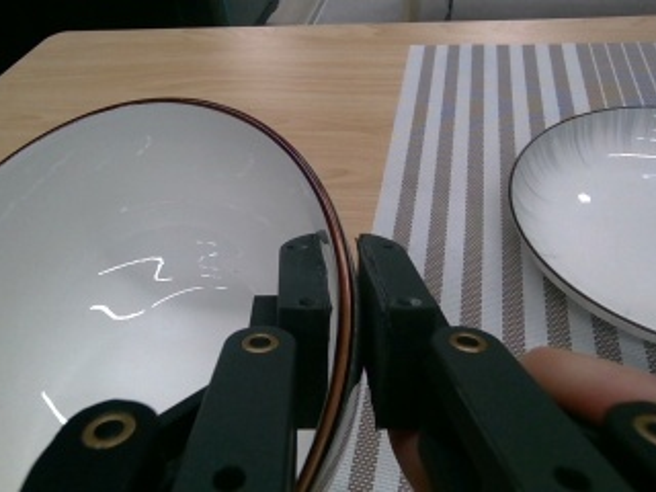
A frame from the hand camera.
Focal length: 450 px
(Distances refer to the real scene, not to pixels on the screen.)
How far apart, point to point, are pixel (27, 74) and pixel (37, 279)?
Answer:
A straight line from pixel (27, 74) to pixel (37, 279) would be 51.0 cm long.
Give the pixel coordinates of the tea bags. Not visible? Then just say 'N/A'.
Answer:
N/A
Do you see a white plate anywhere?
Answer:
Yes
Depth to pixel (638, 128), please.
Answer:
From the viewpoint of this photo, pixel (638, 128) is 30.9 cm away.
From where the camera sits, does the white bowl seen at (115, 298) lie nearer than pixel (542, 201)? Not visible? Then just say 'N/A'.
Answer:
Yes
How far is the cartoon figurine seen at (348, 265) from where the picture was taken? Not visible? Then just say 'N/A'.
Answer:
N/A
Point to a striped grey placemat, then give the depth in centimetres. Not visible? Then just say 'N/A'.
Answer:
(472, 134), 36.0 cm
